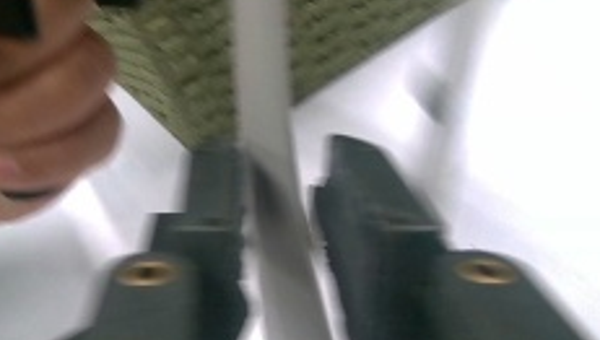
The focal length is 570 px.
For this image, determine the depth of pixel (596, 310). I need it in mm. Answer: Pixel (596, 310) sits about 185 millimetres away.
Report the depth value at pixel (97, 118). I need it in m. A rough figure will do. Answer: Its depth is about 0.16 metres.
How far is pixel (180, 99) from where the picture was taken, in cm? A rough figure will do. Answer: Looks like 28 centimetres.
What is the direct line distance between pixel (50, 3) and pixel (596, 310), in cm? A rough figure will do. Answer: Estimated: 18 centimetres.
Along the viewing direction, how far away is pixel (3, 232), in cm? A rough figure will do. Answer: Around 30 centimetres.
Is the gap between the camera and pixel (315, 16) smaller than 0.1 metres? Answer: no
